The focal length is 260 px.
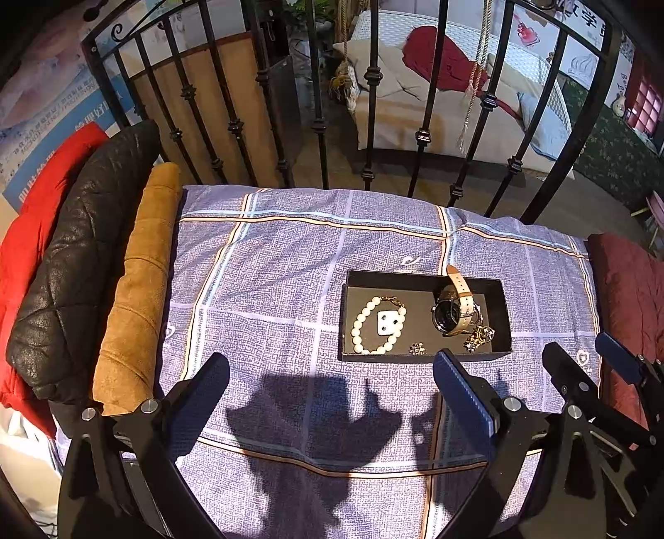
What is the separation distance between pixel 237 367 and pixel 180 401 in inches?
8.47

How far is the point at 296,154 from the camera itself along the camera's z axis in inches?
46.86

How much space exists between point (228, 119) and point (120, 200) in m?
0.406

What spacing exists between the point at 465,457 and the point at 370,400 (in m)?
0.141

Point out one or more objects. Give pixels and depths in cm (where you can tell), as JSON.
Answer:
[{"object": "shallow black tray", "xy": [423, 278], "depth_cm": 28.2}, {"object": "black iron headboard", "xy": [369, 104]}, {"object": "small white earring card", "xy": [387, 322], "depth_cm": 28.9}, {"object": "white bead bracelet", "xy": [360, 324]}, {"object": "tan strap", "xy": [465, 300], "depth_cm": 24.3}]

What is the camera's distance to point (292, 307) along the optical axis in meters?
0.302

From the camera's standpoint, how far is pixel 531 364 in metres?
0.249

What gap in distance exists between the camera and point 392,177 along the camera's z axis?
110.3 cm

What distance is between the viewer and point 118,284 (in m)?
0.238

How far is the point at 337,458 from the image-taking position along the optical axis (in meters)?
0.220

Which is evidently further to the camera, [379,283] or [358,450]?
[379,283]

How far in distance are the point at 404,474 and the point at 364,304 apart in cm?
21.0

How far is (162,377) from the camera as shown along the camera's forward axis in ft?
0.839

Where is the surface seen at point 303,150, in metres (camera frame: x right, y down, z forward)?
(-0.153, -0.686, 1.231)

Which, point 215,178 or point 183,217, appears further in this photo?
point 215,178

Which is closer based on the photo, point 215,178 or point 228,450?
point 228,450

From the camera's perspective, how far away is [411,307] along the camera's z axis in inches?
11.87

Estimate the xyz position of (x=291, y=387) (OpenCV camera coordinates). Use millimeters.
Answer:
(-44, 117, 257)
